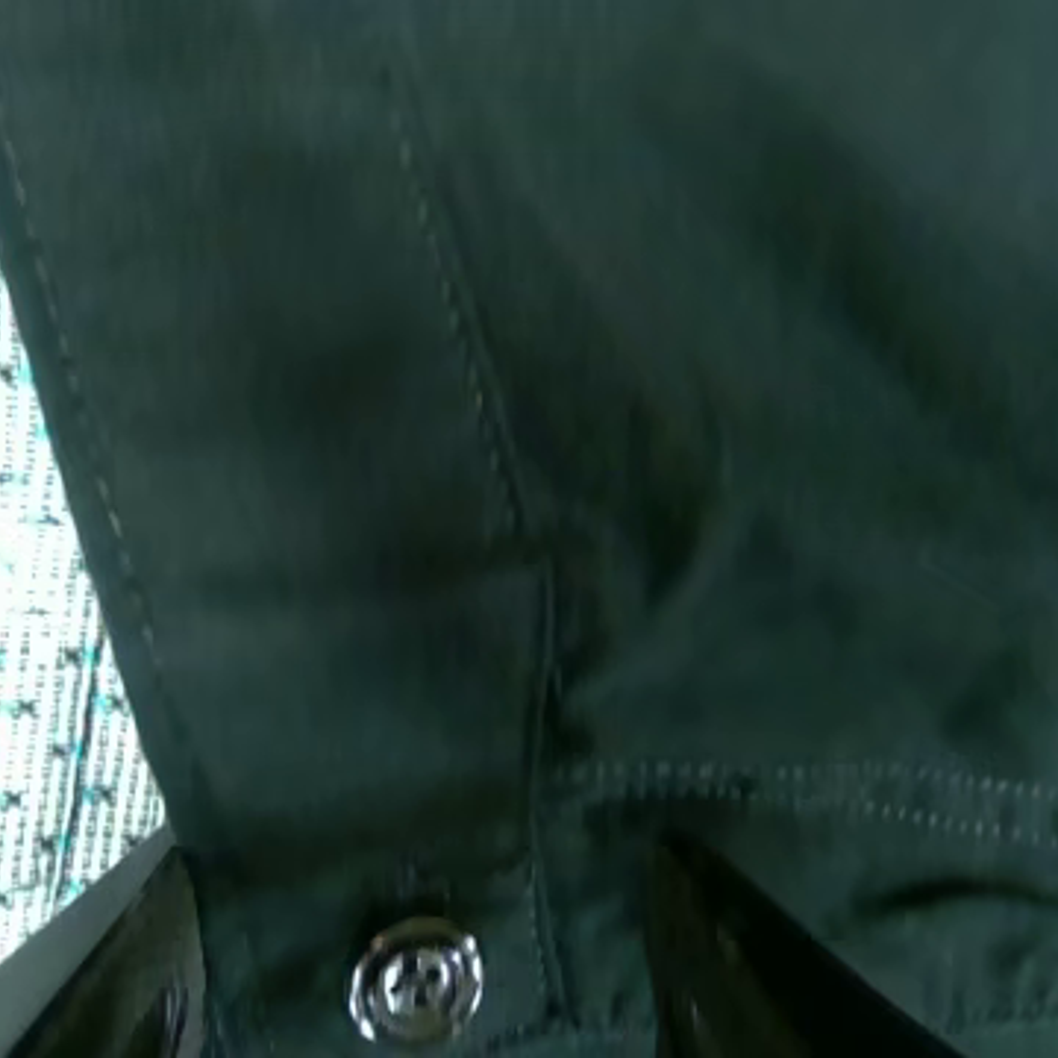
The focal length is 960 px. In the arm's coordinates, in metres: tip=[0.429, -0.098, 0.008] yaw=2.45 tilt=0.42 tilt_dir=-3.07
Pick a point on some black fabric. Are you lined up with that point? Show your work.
Black fabric: at (706, 377)
Where the gripper would land: (394, 814)
Error right in the picture ≈ 0.038 m
Error up in the picture ≈ 0.048 m
Picture right, in the arm's axes = (cos(yaw), sin(yaw)) = (cos(2.45), sin(2.45)) = (-0.770, 0.638)
Picture up, in the arm's axes = (-sin(yaw), cos(yaw)) = (-0.638, -0.770)
Move = error right * picture right + error up * picture up = 0.038 * (-0.770, 0.638) + 0.048 * (-0.638, -0.770) = (-0.060, -0.013) m
New position = tip + move = (0.429, -0.098) + (-0.060, -0.013) = (0.369, -0.111) m
Distance to move = sqrt((-0.060)^2 + (-0.013)^2) = 0.061 m
Lined up (within 0.02 m)? 0.061 >= 0.02, so no
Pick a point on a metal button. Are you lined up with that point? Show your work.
Metal button: at (418, 968)
Where the gripper would land: (394, 814)
Error right in the picture ≈ 0.002 m
Error up in the picture ≈ -0.018 m
Picture right, in the arm's axes = (cos(yaw), sin(yaw)) = (cos(2.45), sin(2.45)) = (-0.770, 0.638)
Picture up, in the arm's axes = (-sin(yaw), cos(yaw)) = (-0.638, -0.770)
Move = error right * picture right + error up * picture up = 0.002 * (-0.770, 0.638) + (-0.018) * (-0.638, -0.770) = (0.010, 0.015) m
New position = tip + move = (0.429, -0.098) + (0.010, 0.015) = (0.439, -0.083) m
Distance to move = sqrt(0.010^2 + 0.015^2) = 0.018 m
Lined up (within 0.02 m)? 0.018 < 0.02, so yes
